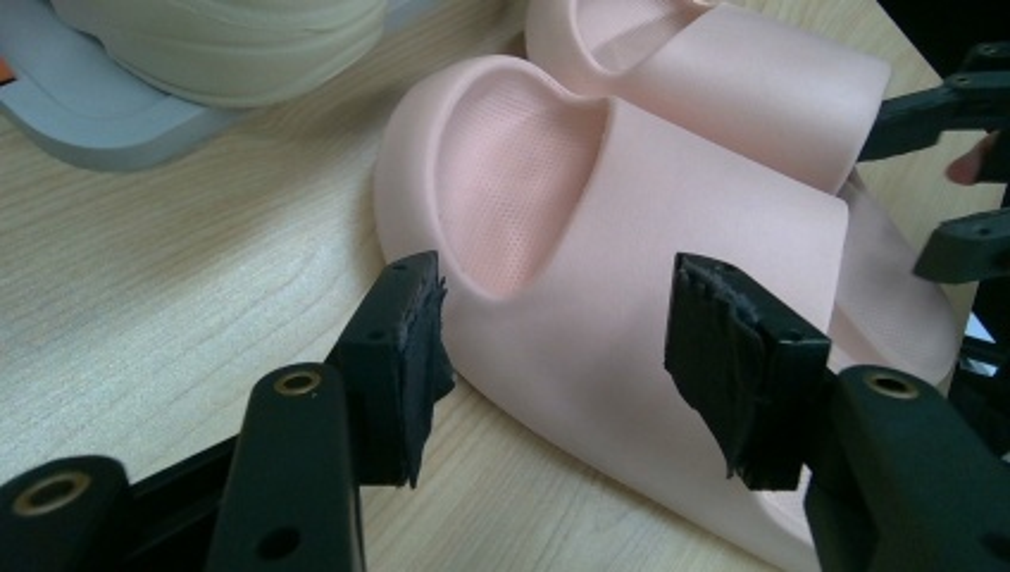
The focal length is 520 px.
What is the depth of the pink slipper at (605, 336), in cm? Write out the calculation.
Physical size ≈ 10.7 cm
Edges: (557, 444), (694, 137)
Size in the image = √((694 - 557)² + (444 - 137)²) = 336 px
Depth = focal length × physical size / size in the image = 520 × 10.7 / 336 = 16.6 cm
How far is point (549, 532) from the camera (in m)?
0.164
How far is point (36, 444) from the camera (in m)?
0.121
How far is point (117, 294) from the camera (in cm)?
13.8
